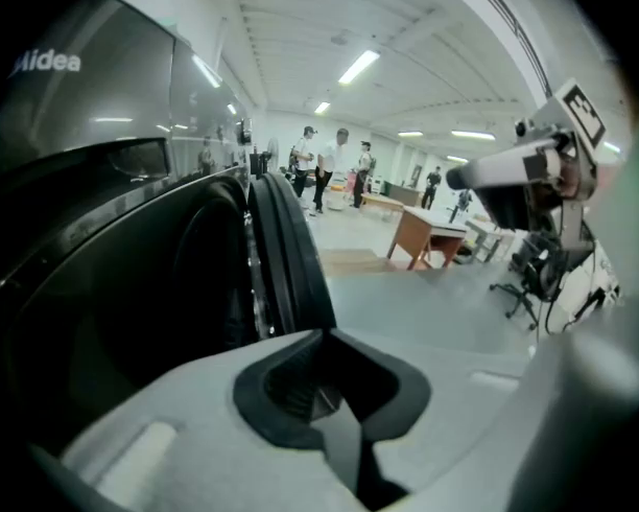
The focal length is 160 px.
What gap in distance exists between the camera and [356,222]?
2909mm

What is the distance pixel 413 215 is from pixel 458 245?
2.017 feet

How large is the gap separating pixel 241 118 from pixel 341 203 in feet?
10.906

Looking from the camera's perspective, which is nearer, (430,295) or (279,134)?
(430,295)

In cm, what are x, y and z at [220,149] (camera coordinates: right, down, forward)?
(-14.0, -15.0, 17.6)

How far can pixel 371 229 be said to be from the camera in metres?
2.700

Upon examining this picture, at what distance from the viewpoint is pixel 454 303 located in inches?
37.24

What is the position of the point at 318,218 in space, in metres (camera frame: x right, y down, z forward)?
(-0.008, -0.662, 2.750)

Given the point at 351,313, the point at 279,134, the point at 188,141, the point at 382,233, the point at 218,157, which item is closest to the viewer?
the point at 188,141

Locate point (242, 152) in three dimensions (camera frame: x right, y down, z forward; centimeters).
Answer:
(-17.3, -23.4, 29.4)

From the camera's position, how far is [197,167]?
0.417 feet

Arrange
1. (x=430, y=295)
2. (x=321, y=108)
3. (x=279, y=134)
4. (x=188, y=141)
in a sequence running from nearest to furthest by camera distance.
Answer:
(x=188, y=141) → (x=430, y=295) → (x=321, y=108) → (x=279, y=134)

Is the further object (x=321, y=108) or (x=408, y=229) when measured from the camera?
(x=321, y=108)

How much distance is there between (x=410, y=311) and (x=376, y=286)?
0.898ft

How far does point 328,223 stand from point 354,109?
3.984 meters

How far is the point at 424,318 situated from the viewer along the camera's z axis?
82.0 cm

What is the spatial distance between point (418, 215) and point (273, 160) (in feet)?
10.380

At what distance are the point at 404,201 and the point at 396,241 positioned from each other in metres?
3.322

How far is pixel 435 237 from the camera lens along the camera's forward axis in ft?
4.814

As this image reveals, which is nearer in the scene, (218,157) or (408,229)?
(218,157)

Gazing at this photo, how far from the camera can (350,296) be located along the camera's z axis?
3.029ft

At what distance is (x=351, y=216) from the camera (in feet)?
10.278

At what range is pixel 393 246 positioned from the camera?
1.538 metres
